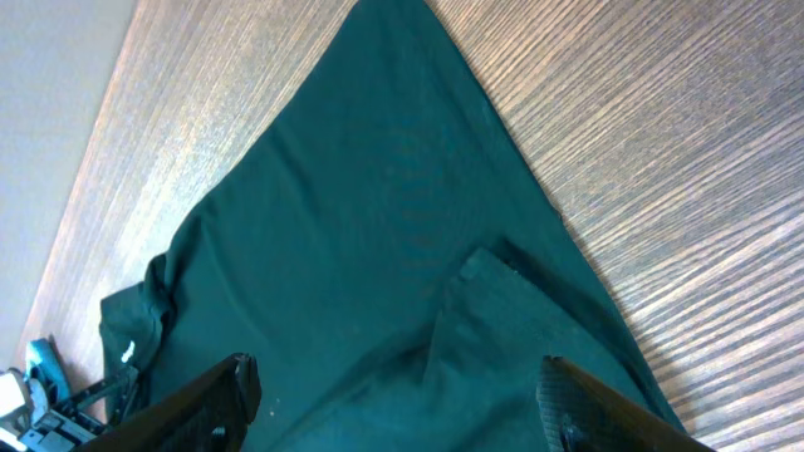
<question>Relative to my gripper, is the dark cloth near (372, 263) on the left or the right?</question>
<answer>left</answer>
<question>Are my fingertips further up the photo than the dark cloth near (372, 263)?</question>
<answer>no</answer>
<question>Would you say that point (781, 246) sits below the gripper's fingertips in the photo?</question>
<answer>no</answer>
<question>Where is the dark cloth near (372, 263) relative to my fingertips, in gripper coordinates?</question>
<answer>left: 1.9 cm / down: 6.9 cm / forward: 17.3 cm</answer>
